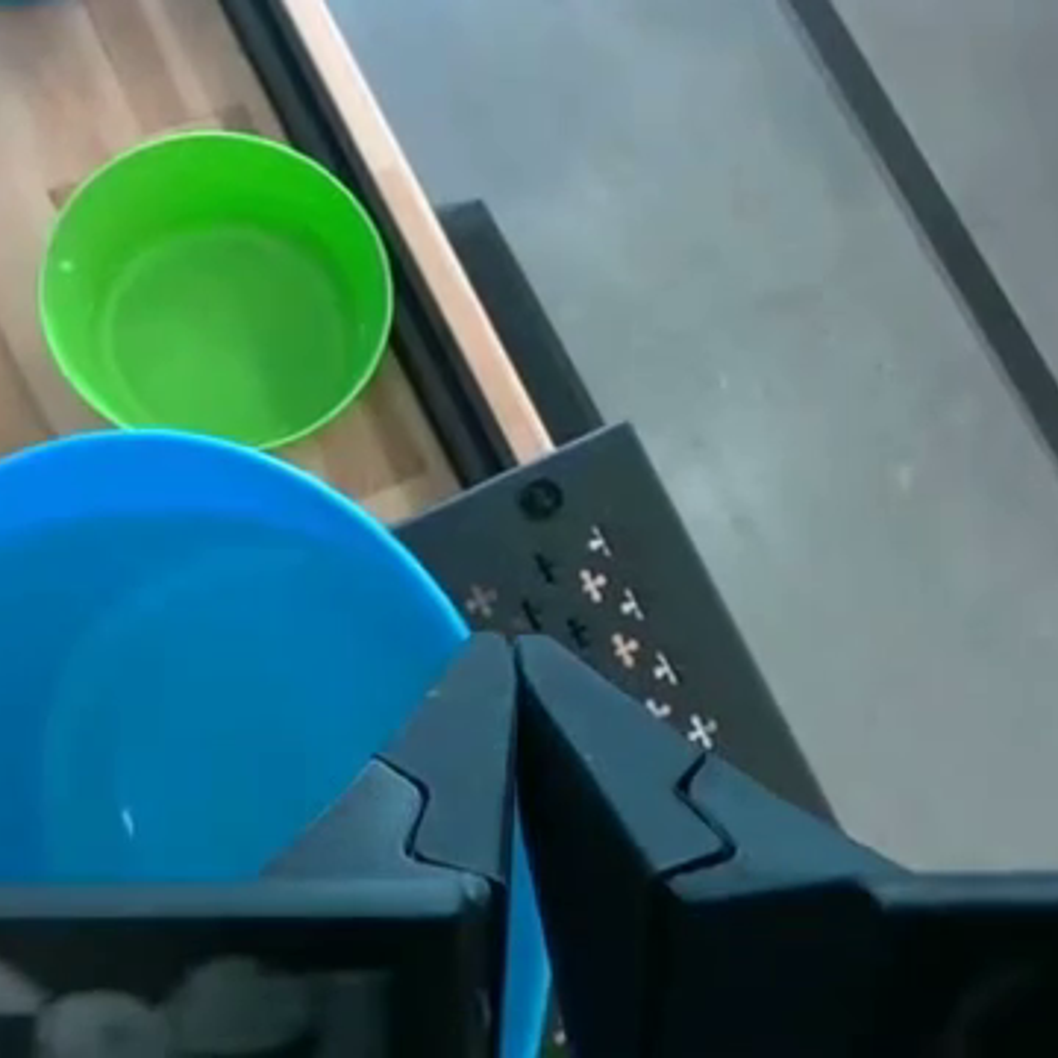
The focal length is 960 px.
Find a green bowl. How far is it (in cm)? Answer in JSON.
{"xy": [216, 265], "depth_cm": 37.2}
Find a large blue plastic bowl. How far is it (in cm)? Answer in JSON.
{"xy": [130, 650], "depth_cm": 17.7}
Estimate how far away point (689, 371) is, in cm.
137.6
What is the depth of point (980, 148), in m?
1.557
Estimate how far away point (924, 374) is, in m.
1.448
